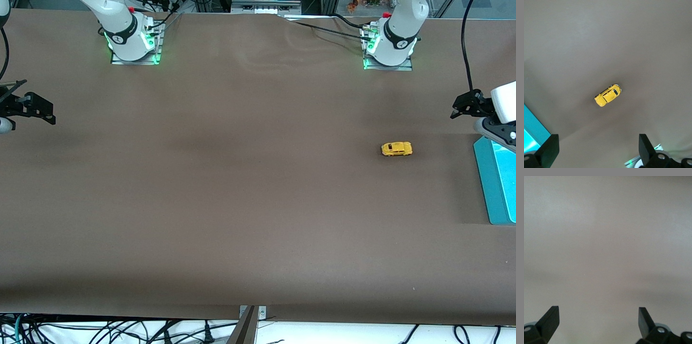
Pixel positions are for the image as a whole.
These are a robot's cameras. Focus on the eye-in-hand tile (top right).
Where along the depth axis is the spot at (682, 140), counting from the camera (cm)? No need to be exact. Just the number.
65
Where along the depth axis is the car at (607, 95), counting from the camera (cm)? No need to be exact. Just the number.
50
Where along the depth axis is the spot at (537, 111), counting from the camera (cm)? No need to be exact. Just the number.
53
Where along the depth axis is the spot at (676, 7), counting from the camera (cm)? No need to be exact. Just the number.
48
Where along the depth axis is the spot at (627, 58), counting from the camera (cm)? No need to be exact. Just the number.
51
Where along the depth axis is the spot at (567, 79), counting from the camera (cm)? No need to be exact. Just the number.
51
